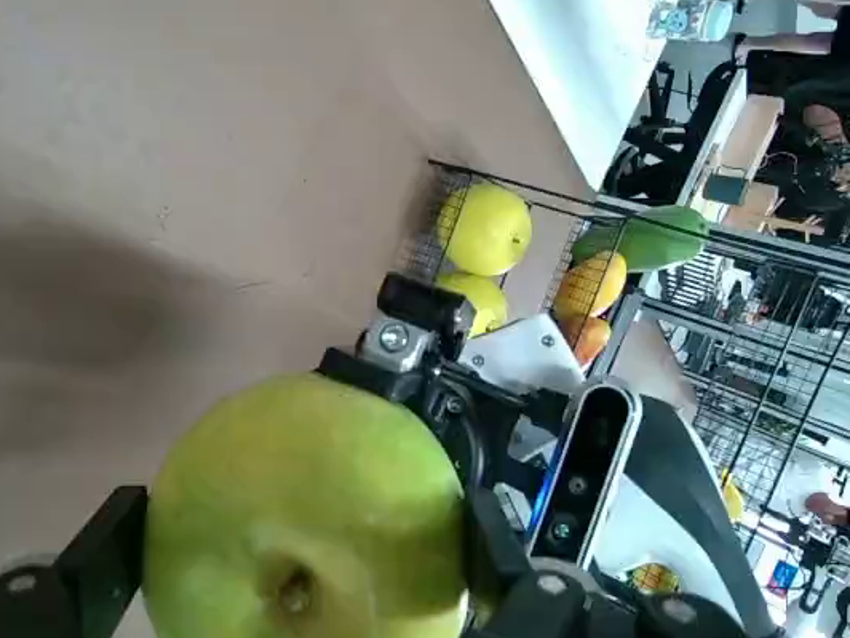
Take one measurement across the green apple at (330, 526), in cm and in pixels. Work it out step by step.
Real size ≈ 6.9 cm
Edge pixels: (147, 526), (460, 526)
Size in pixels = 460 - 147 = 313 px
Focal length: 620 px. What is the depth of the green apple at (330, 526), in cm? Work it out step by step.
Depth = focal length * real size / size in pixels = 620 * 6.9 / 313 = 13.7 cm
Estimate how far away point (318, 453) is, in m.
0.131
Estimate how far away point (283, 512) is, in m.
0.126
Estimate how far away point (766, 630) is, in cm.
20.9
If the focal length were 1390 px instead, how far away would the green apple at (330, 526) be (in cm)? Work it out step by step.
Depth = focal length * real size / size in pixels = 1390 * 6.9 / 313 = 30.6 cm
